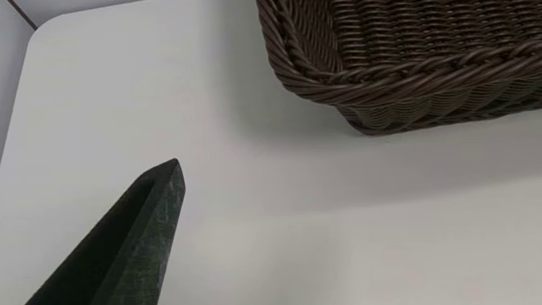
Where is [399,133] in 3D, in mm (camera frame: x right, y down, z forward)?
(85, -13, 333)

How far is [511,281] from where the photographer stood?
0.877 feet

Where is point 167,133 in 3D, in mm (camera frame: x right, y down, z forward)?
(-72, -13, 379)

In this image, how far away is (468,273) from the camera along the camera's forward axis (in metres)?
0.276

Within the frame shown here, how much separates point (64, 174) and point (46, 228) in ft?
0.136

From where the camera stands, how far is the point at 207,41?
417 millimetres

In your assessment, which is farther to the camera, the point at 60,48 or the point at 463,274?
the point at 60,48

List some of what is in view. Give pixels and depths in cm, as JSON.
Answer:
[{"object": "brown basket", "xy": [500, 25], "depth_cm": 34.5}]

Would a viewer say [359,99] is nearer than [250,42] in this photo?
Yes

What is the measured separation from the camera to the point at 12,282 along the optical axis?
13.62 inches

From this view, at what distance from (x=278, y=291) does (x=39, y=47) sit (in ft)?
0.992

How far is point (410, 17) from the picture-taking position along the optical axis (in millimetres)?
364

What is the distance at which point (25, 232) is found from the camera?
364 millimetres

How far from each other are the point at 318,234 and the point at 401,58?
0.438 ft

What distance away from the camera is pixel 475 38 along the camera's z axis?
13.52 inches

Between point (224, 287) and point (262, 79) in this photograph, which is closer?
point (224, 287)

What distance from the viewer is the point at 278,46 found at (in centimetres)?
25.9
